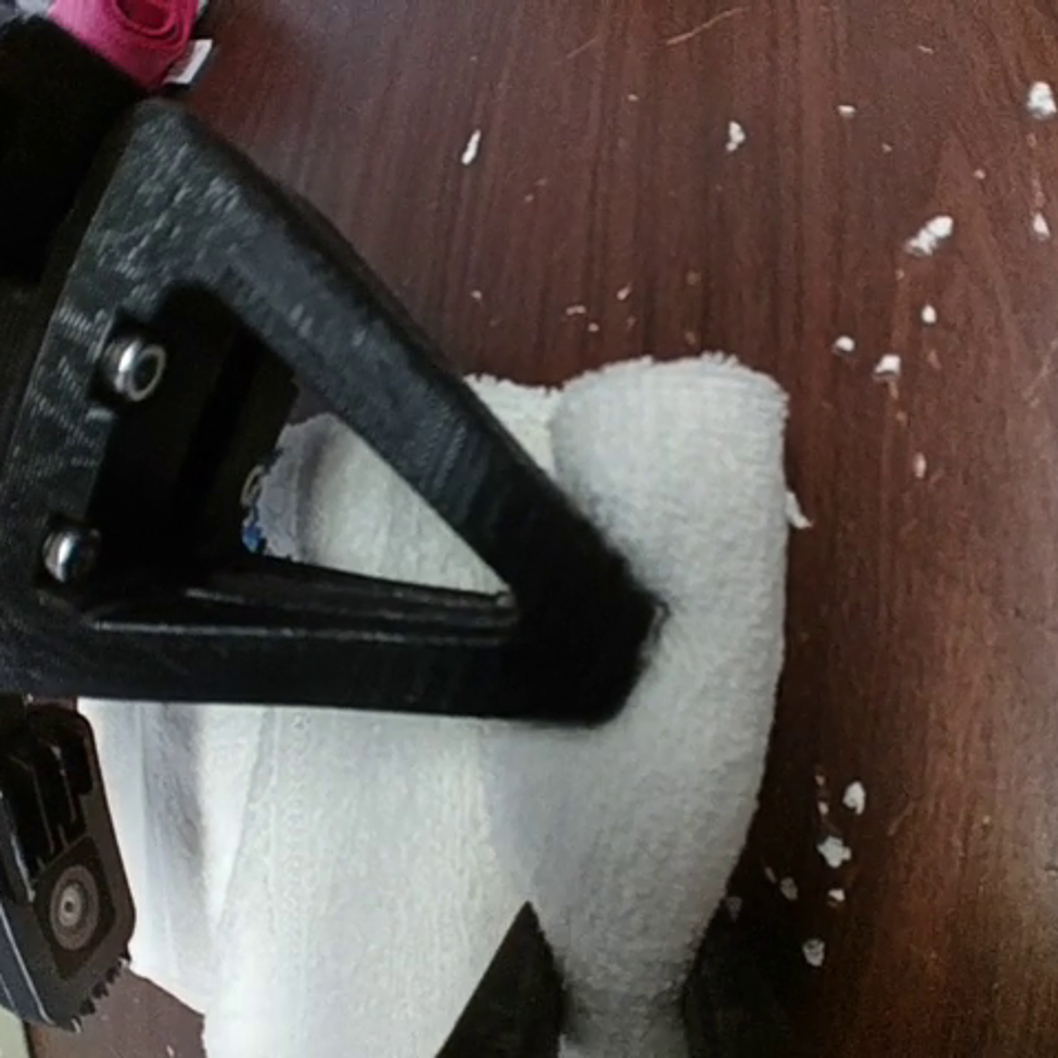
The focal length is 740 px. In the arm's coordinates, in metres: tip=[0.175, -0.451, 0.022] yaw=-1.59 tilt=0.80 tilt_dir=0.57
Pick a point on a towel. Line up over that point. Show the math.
Towel: pixel (333, 869)
Where the gripper would land: (621, 935)
Error right in the image ~ -0.058 m
Error up in the image ~ 0.000 m
Image right, in the arm's axes = (cos(yaw), sin(yaw)) = (cos(-1.59), sin(-1.59)) = (-0.019, -1.000)
Image up, in the arm's axes = (-sin(yaw), cos(yaw)) = (1.000, -0.019)
Move = error right * image right + error up * image up = -0.058 * (-0.019, -1.000) + 0.000 * (1.000, -0.019) = (0.001, 0.058) m
Goal = tip + move = (0.175, -0.451) + (0.001, 0.058) = (0.176, -0.393) m
Distance to move = sqrt(0.001**2 + 0.058**2) = 0.058 m
Lined up to begin with (within 0.02 m)? 0.058 >= 0.02, so no
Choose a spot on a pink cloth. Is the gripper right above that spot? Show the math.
Pink cloth: pixel (142, 34)
Where the gripper would land: (621, 935)
Error right in the image ~ -0.226 m
Error up in the image ~ 0.307 m
Image right, in the arm's axes = (cos(yaw), sin(yaw)) = (cos(-1.59), sin(-1.59)) = (-0.019, -1.000)
Image up, in the arm's axes = (-sin(yaw), cos(yaw)) = (1.000, -0.019)
Move = error right * image right + error up * image up = -0.226 * (-0.019, -1.000) + 0.307 * (1.000, -0.019) = (0.311, 0.220) m
Goal = tip + move = (0.175, -0.451) + (0.311, 0.220) = (0.486, -0.231) m
Distance to move = sqrt(0.311**2 + 0.220**2) = 0.381 m
Lined up (within 0.02 m)? 0.381 >= 0.02, so no
